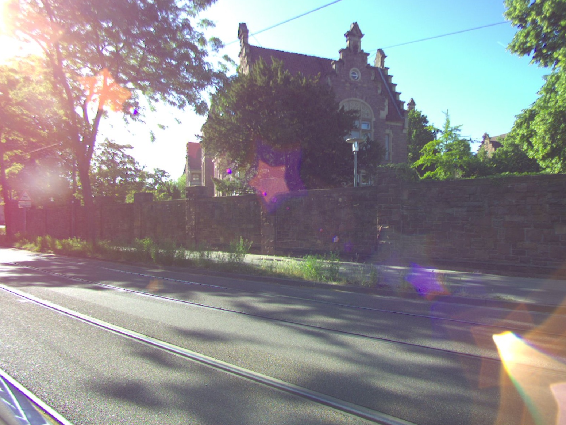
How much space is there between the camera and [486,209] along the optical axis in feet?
28.6

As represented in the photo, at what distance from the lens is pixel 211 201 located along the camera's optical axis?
15787 mm

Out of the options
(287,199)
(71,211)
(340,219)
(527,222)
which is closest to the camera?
(527,222)

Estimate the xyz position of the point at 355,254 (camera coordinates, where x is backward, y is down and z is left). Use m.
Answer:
(-11.06, 1.25, -2.24)

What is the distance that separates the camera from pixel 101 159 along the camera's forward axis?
147 feet

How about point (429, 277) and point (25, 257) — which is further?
point (25, 257)

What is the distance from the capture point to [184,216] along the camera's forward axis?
17.1 metres

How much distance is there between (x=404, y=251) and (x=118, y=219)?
17057 millimetres

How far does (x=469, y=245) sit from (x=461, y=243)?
196 millimetres

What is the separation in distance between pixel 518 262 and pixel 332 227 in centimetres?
525

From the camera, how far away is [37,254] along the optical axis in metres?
17.9

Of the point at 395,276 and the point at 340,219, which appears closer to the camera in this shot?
the point at 395,276

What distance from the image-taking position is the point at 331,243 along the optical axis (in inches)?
460

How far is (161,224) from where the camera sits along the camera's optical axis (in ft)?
60.3

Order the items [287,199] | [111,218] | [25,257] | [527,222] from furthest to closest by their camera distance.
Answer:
1. [111,218]
2. [25,257]
3. [287,199]
4. [527,222]

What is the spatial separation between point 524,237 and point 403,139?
102ft

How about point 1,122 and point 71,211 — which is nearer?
point 1,122

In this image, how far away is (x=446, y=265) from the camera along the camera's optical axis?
9194 mm

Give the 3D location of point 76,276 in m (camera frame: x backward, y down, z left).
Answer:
(-10.58, 1.76, 5.82)

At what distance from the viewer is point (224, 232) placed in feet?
49.8

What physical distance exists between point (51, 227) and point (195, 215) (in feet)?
59.5

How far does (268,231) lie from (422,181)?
5715 millimetres

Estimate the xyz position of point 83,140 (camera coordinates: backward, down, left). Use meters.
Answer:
(-15.12, -2.81, 8.03)
